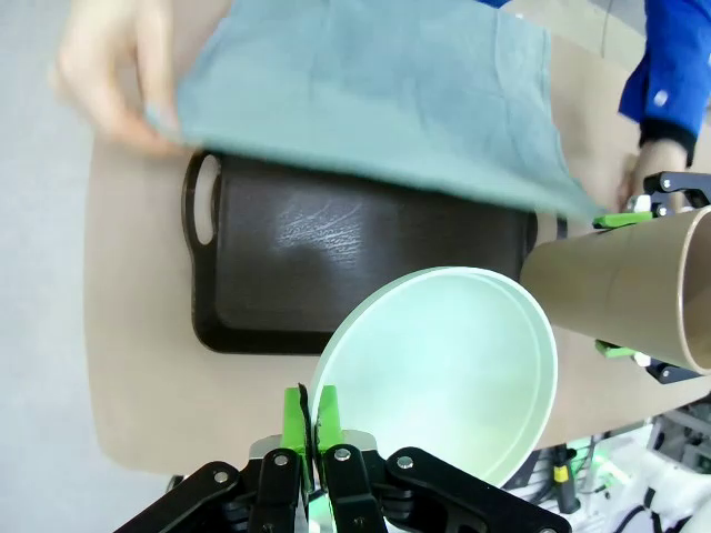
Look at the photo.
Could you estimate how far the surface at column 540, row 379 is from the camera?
About 177 millimetres.
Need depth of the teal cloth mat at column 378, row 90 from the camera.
About 388 millimetres.
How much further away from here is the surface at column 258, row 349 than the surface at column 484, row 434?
About 194 millimetres.
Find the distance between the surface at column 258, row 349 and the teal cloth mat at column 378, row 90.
About 288 millimetres.
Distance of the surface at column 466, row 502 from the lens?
About 80 millimetres.
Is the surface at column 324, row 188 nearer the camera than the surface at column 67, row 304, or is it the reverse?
The surface at column 324, row 188.
